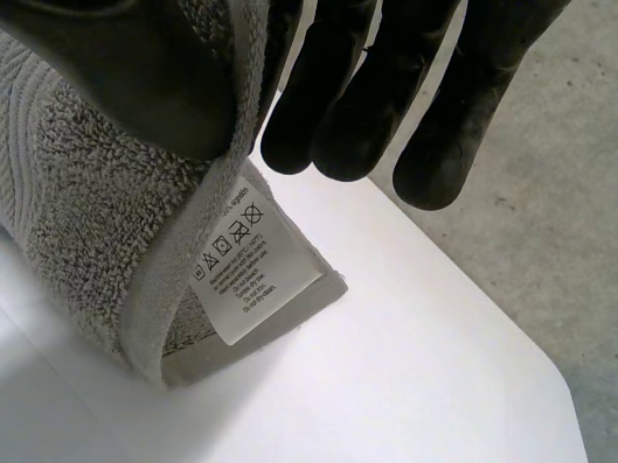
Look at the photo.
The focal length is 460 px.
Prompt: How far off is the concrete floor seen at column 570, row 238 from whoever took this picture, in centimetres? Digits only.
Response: 61.5

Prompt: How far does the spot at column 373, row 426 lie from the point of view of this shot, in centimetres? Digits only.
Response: 30.9

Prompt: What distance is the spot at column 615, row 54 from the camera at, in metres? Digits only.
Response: 0.540

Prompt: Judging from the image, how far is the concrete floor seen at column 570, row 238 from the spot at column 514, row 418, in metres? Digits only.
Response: 0.272

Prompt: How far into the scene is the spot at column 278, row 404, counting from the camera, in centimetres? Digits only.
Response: 26.8

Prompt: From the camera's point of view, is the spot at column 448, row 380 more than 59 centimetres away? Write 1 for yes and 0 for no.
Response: 0

